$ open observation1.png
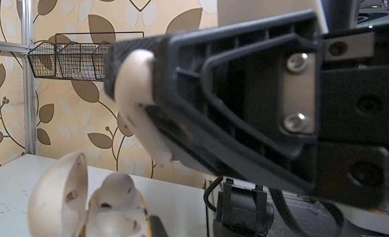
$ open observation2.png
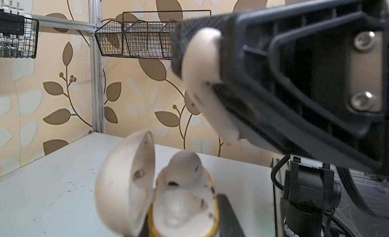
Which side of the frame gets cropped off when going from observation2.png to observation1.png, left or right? left
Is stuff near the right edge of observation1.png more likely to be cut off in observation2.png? yes
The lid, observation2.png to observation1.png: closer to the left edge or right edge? left edge
